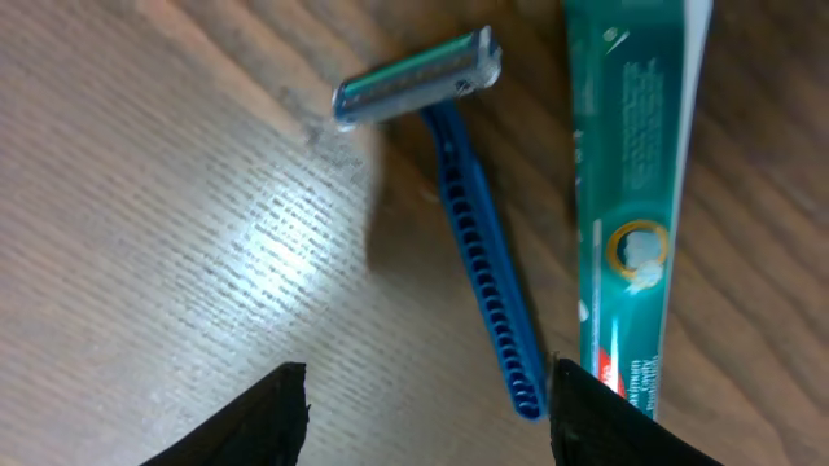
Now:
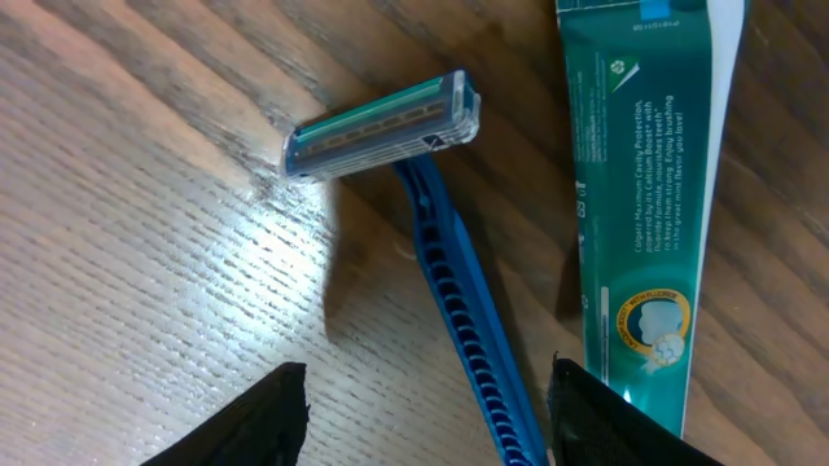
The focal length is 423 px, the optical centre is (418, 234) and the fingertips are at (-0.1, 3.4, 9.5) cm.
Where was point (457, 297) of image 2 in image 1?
[473, 229]
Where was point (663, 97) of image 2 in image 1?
[646, 61]
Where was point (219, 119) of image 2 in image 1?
[277, 76]
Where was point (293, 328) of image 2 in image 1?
[329, 262]
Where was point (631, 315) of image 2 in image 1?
[619, 243]
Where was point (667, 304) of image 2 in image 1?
[648, 234]
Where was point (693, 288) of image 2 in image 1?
[670, 220]
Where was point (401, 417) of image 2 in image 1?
[418, 346]
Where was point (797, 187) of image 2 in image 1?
[759, 144]
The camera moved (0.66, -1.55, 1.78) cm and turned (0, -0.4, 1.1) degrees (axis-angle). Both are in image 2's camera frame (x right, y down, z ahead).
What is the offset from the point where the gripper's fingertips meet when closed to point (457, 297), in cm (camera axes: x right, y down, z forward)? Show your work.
Same point in image 1: (473, 229)
Lens distortion: small
Corrected for the turn = (473, 229) rotated by (0, 0.4, -1.1) degrees = (476, 228)
Parallax in y = 228 - 297 = -69 px
Pixels from centre = 228 - 234 = -6 px
Depth = (focal length * move down - pixels from centre * move ahead) / parallax = (423 * (-1.55) - (-6) * 1.78) / (-69) = (-655.65 - (-10.68)) / (-69) = -644.97 / (-69) = 9.3 cm
Right of the camera = (x - centre x) * depth / focal length = (457 - 418) * 9.3 / 423 = 0.9 cm
Down from the camera = (y - centre y) * depth / focal length = (297 - 234) * 9.3 / 423 = 1.4 cm
Offset = (right, down, depth) - fingertips = (0.9, 1.4, 9.3) - (-0.1, 3.4, 9.5) = (1.0, -2.0, -0.2) cm
Between the fingers? no
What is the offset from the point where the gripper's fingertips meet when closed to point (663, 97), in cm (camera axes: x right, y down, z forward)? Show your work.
Same point in image 1: (646, 61)
Lens distortion: small
Corrected for the turn = (646, 61) rotated by (0, 0.4, -1.1) degrees = (646, 56)
Parallax in y = 56 - 97 = -41 px
Pixels from centre = 56 - 234 = -178 px
Depth = (focal length * move down - pixels from centre * move ahead) / parallax = (423 * (-1.55) - (-178) * 1.78) / (-41) = (-655.65 - (-316.84)) / (-41) = -338.81 / (-41) = 8.3 cm
Right of the camera = (x - centre x) * depth / focal length = (663 - 418) * 8.3 / 423 = 4.8 cm
Down from the camera = (y - centre y) * depth / focal length = (97 - 234) * 8.3 / 423 = -2.7 cm
Offset = (right, down, depth) - fingertips = (4.8, -2.7, 8.3) - (-0.1, 3.4, 9.5) = (4.9, -6.1, -1.2) cm
Between the fingers? no
